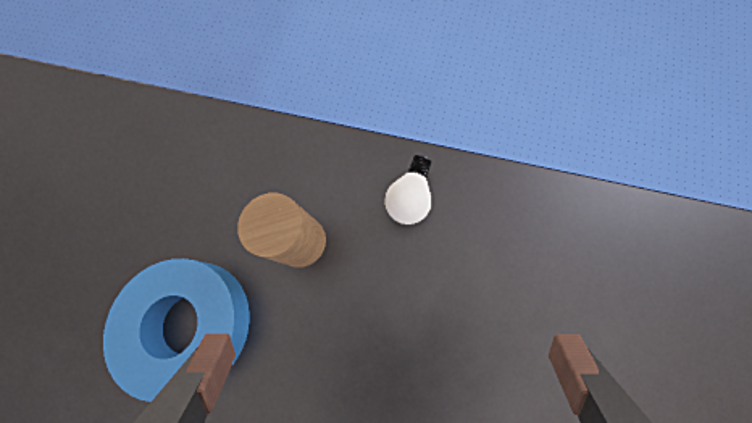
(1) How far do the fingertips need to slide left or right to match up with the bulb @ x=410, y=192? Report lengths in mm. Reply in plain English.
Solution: The side-to-side move that centers the gripper on the bulb @ x=410, y=192 is 11 mm to the right.
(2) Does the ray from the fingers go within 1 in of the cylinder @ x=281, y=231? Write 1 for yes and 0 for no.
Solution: 0
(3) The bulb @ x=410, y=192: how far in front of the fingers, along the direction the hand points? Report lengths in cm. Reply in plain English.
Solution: Only counting the approach direction, the bulb @ x=410, y=192 is forward of the fingertip plane by 9.9 cm.
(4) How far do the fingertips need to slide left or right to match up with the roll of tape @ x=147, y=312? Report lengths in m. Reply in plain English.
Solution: The lateral shift required before the jaws line up with the roll of tape @ x=147, y=312 is 0.132 m to the left.
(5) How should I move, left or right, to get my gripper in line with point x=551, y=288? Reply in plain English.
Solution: In the photo, point x=551, y=288 is found to the right of the gripper.
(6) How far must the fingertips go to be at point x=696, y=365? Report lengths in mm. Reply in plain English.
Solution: Distance from the claw tips to point x=696, y=365 is estimated at 182 mm.
